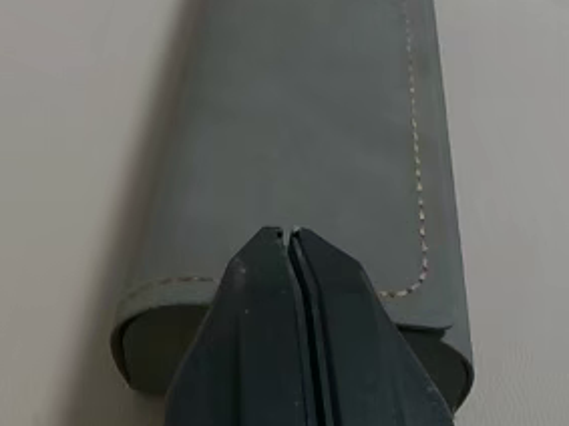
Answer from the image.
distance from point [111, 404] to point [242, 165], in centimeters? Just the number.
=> 5.0
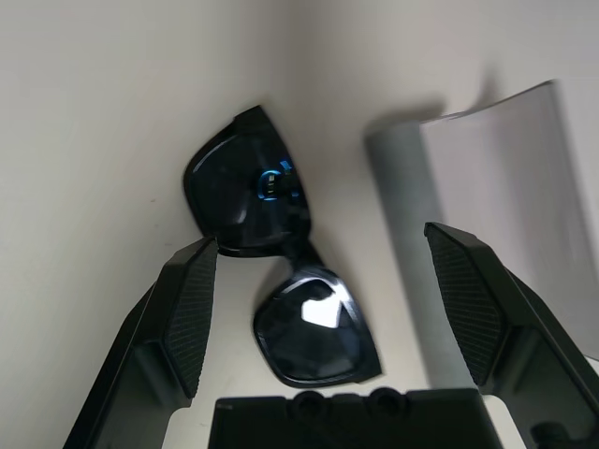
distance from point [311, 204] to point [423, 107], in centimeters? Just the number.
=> 8.9
